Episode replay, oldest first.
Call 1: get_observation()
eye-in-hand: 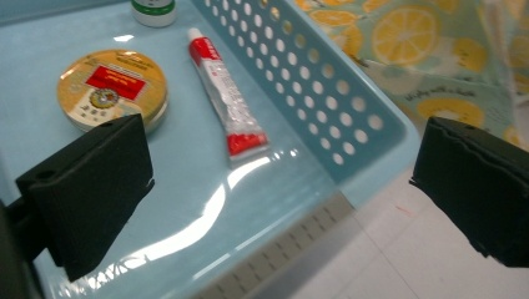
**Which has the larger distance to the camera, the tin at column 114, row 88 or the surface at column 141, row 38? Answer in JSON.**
{"answer": "surface at column 141, row 38"}

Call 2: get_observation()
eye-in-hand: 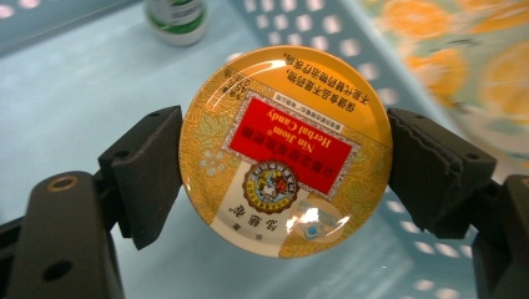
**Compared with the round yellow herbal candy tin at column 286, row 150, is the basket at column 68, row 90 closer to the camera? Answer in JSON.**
{"answer": false}

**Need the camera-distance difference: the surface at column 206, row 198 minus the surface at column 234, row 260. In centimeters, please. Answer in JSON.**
{"answer_cm": -8.3}

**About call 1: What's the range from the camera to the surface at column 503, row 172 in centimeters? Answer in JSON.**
{"answer_cm": 5.9}

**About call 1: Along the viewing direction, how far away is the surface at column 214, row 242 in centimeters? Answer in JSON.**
{"answer_cm": 17.7}

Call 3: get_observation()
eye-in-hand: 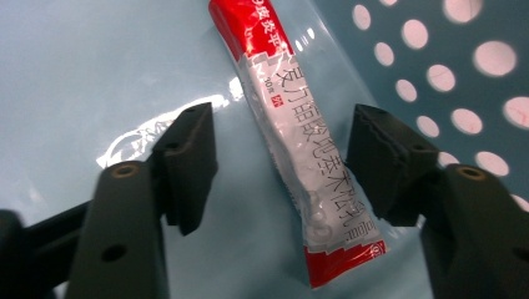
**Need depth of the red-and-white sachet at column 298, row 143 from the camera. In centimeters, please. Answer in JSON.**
{"answer_cm": 9.1}

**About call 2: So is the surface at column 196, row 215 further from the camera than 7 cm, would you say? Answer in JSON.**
{"answer": true}

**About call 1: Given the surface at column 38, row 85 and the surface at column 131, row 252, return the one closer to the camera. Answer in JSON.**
{"answer": "surface at column 131, row 252"}

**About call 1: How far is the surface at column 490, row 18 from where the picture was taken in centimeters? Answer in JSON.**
{"answer_cm": 18.7}

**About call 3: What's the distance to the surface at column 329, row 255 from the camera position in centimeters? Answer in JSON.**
{"answer_cm": 9.6}

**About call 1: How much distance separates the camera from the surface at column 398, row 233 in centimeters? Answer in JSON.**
{"answer_cm": 20.7}

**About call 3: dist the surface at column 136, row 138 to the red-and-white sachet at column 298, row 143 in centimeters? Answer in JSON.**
{"answer_cm": 6.4}

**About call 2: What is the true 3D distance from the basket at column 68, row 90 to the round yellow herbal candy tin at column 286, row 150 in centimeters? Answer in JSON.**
{"answer_cm": 16.6}

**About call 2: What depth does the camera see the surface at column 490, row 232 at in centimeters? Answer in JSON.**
{"answer_cm": 6.4}

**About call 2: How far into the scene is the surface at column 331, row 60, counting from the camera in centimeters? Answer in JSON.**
{"answer_cm": 8.0}

